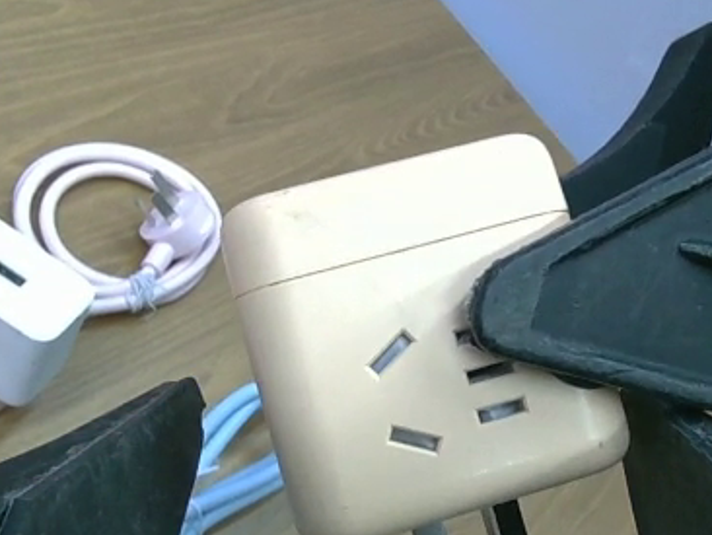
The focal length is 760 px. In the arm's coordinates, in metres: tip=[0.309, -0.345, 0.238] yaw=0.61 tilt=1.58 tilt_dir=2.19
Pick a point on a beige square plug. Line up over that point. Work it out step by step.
Beige square plug: at (405, 428)
Where the gripper would land: (409, 395)
Gap right in the picture ≈ -0.011 m
Gap up in the picture ≈ -0.021 m
Picture right, in the arm's axes = (cos(yaw), sin(yaw)) = (cos(0.61), sin(0.61)) = (0.820, 0.573)
Picture up, in the arm's axes = (-sin(yaw), cos(yaw)) = (-0.573, 0.820)
Move = gap right × picture right + gap up × picture up = -0.011 × (0.820, 0.573) + (-0.021) × (-0.573, 0.820) = (0.003, -0.024) m
Target = tip + move = (0.309, -0.345) + (0.003, -0.024) = (0.312, -0.369) m
Length of the move = √(0.003² + (-0.024)²) = 0.024 m
Lined up before the move (within 0.02 m)? 0.024 ≥ 0.02, so no
